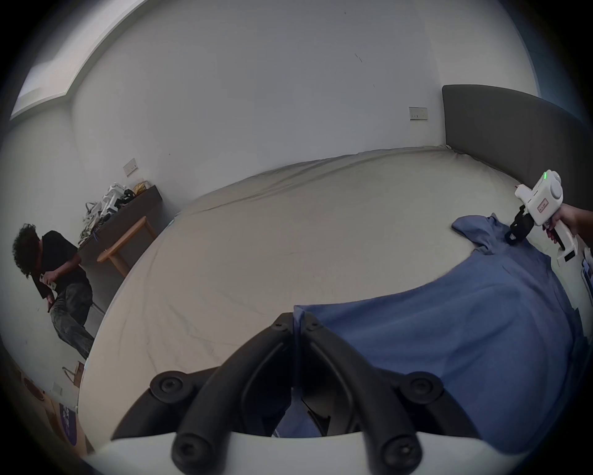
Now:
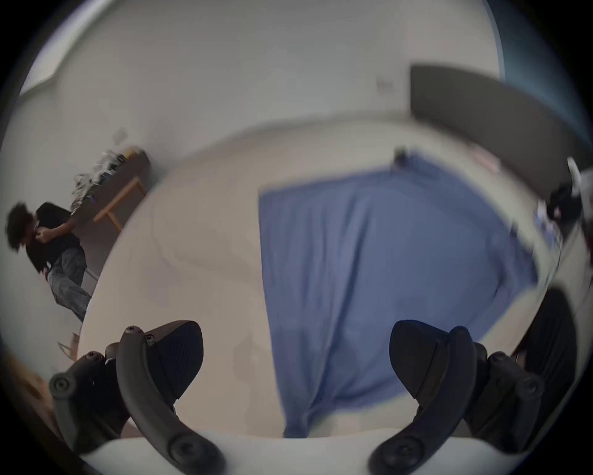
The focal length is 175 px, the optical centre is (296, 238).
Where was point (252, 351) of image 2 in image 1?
out of view
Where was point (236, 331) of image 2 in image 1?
out of view
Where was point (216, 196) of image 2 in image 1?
[213, 281]
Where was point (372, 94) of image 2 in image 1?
[405, 125]
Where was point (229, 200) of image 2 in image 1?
[226, 295]
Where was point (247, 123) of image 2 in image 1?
[265, 163]
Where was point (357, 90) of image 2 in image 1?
[389, 121]
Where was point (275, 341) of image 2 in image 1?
out of view
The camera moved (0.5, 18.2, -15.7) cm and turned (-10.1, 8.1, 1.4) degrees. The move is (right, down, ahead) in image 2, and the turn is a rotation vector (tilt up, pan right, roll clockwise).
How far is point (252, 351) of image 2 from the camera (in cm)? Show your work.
Same point in image 1: out of view, so can't triangulate
Depth ~ 22.1 cm
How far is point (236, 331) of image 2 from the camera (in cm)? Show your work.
Same point in image 1: out of view, so can't triangulate
Depth ~ 24.4 cm
